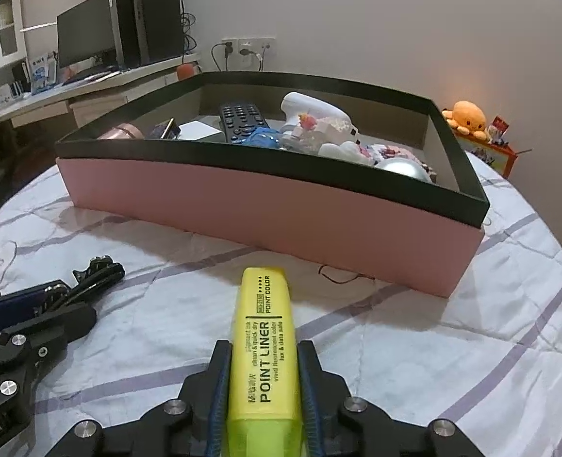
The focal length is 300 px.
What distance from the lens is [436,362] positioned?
0.11 metres

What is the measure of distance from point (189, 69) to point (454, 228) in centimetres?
116.0

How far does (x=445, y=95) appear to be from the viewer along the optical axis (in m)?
1.03

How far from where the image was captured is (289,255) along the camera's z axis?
0.16 metres

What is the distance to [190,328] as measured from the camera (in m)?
0.12

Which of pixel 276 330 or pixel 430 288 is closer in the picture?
pixel 276 330

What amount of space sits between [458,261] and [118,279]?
17.0cm

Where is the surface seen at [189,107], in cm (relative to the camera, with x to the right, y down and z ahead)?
(-10.6, -14.9, 32.8)

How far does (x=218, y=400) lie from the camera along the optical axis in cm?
7.5

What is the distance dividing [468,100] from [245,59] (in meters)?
0.96

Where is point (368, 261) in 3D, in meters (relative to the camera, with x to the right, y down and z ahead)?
(0.043, 0.015, 0.143)

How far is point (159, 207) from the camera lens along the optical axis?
0.559ft

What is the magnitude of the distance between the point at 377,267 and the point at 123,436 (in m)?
0.13

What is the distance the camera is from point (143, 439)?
0.179ft

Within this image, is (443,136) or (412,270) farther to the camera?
(443,136)

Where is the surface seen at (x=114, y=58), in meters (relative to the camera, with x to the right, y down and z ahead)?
(-0.798, -0.897, 1.159)

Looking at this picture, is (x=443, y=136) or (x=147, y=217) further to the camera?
(x=443, y=136)

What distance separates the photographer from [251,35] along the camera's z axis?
43.60 inches

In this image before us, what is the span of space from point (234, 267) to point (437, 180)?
162mm

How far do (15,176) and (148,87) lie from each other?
4.810 feet

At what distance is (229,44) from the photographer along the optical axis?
114.7 cm

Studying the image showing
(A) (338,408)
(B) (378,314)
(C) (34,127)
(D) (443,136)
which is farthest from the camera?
(C) (34,127)

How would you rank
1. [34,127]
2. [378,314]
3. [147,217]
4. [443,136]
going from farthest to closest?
[34,127]
[443,136]
[147,217]
[378,314]
